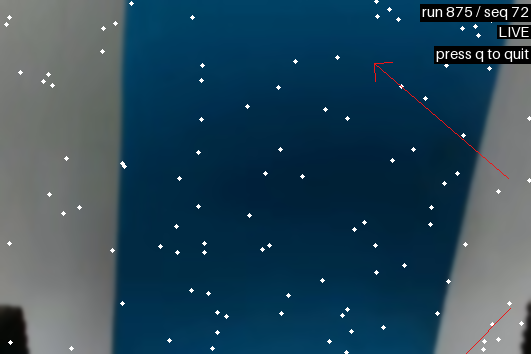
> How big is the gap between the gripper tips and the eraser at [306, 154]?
roughly 27 mm
